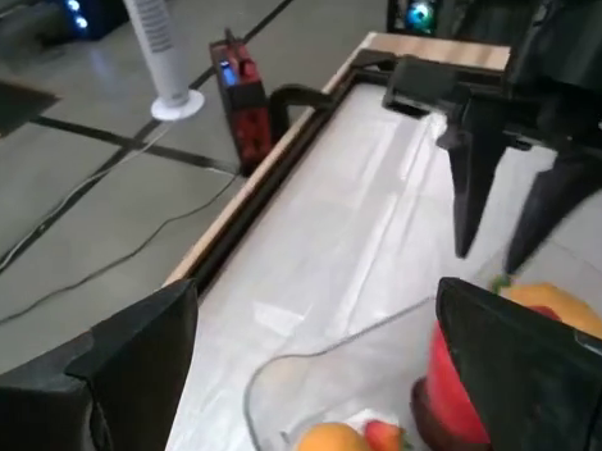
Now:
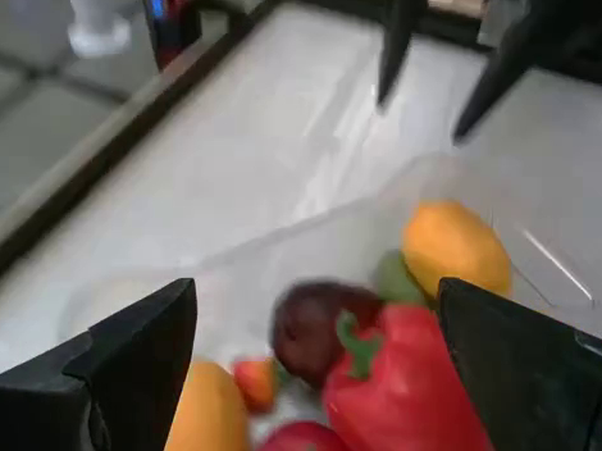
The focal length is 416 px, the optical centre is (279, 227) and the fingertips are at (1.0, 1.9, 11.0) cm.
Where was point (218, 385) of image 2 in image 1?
[351, 441]
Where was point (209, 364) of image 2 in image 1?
[341, 425]
